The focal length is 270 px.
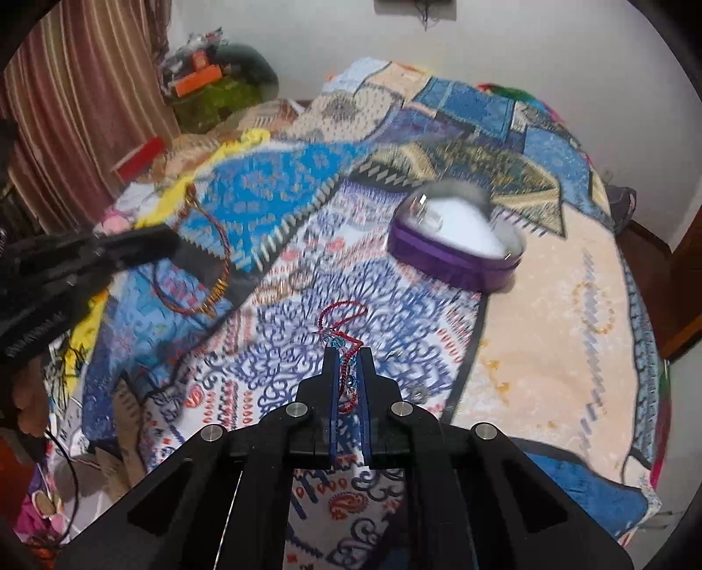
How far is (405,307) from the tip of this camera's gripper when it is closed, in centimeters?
6.0

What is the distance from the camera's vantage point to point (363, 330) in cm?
16.4

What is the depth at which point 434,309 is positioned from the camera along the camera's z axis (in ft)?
0.528

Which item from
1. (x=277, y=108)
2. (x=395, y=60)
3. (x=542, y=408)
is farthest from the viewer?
(x=395, y=60)

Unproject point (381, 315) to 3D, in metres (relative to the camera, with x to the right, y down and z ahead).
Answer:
(0.025, 0.016, 0.167)

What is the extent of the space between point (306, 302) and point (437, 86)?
0.761 metres

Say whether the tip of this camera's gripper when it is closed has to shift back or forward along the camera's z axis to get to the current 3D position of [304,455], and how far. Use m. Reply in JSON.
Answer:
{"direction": "back", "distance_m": 0.067}

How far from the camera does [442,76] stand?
1.010 metres

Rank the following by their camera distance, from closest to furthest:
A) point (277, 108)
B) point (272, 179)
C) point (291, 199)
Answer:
1. point (291, 199)
2. point (272, 179)
3. point (277, 108)

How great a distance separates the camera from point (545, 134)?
45.4cm

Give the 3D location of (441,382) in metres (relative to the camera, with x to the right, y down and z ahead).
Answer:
(0.054, 0.050, 0.133)

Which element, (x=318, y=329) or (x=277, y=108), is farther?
(x=277, y=108)

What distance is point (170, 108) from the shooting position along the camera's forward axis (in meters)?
1.213

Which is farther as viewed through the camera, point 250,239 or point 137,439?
point 250,239

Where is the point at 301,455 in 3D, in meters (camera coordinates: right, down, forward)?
(-0.011, 0.044, 0.063)

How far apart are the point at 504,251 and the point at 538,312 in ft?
0.174

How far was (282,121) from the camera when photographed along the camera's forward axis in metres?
0.896

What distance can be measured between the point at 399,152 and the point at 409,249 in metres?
0.162

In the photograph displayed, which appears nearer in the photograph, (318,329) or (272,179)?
(318,329)

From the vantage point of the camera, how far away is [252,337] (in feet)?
0.583

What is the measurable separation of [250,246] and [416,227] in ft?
0.452

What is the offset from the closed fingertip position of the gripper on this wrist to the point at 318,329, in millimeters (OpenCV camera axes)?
(-16, -12, 44)

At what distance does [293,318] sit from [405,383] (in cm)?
8.9

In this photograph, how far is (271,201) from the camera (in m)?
0.268

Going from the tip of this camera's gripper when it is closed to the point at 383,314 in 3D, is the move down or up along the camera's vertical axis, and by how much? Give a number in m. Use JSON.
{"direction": "up", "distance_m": 0.022}

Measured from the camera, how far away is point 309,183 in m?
0.294

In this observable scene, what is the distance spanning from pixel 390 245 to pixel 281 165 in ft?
0.688
